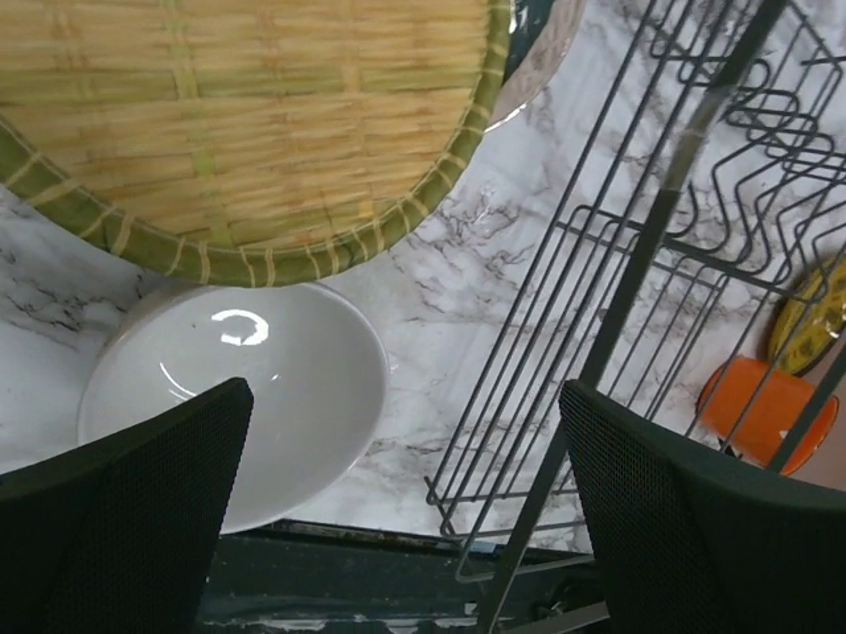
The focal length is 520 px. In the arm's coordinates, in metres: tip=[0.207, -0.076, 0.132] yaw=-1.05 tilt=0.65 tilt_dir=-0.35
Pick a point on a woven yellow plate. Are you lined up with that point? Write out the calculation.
Woven yellow plate: at (221, 141)
Spot straight below the gripper: (322, 304)
Gap right in the picture ≈ -0.026 m
Gap up in the picture ≈ 0.062 m
Picture right, in the arm's axes = (cos(yaw), sin(yaw)) = (cos(-1.05), sin(-1.05)) = (0.498, -0.867)
Picture up, in the arm's axes = (-sin(yaw), cos(yaw)) = (0.867, 0.498)
Move = gap right × picture right + gap up × picture up = -0.026 × (0.498, -0.867) + 0.062 × (0.867, 0.498) = (0.041, 0.053) m
New position = tip + move = (0.207, -0.076) + (0.041, 0.053) = (0.248, -0.023) m
Distance to move = √(0.041² + 0.053²) = 0.067 m
Lined up (within 0.02 m)? 0.067 ≥ 0.02, so no
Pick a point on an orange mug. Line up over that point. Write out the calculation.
Orange mug: at (780, 402)
Spot straight below the gripper: (322, 304)
Gap right in the picture ≈ 0.404 m
Gap up in the picture ≈ -0.187 m
Picture right, in the arm's axes = (cos(yaw), sin(yaw)) = (cos(-1.05), sin(-1.05)) = (0.498, -0.867)
Picture up, in the arm's axes = (-sin(yaw), cos(yaw)) = (0.867, 0.498)
Move = gap right × picture right + gap up × picture up = 0.404 × (0.498, -0.867) + (-0.187) × (0.867, 0.498) = (0.039, -0.443) m
New position = tip + move = (0.207, -0.076) + (0.039, -0.443) = (0.246, -0.519) m
Distance to move = √(0.039² + (-0.443)²) = 0.445 m
Lined up before the move (within 0.02 m)? 0.445 ≥ 0.02, so no
